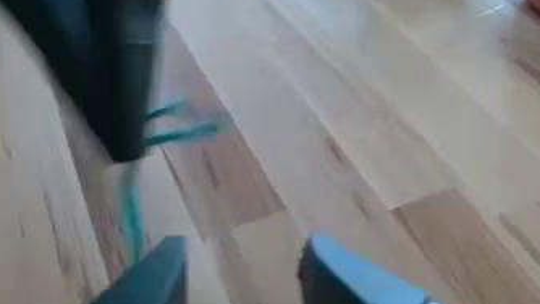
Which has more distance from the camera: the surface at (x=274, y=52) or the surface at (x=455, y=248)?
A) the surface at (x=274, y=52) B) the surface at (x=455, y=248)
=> A)
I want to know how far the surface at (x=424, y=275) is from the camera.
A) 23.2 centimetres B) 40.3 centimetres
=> A)
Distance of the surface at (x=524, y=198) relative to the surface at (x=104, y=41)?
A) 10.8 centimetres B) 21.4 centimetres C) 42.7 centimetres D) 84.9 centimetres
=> B)
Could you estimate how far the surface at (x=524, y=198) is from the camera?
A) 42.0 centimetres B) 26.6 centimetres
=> B)
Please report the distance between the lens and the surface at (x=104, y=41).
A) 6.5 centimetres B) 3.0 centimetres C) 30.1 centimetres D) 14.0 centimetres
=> D)
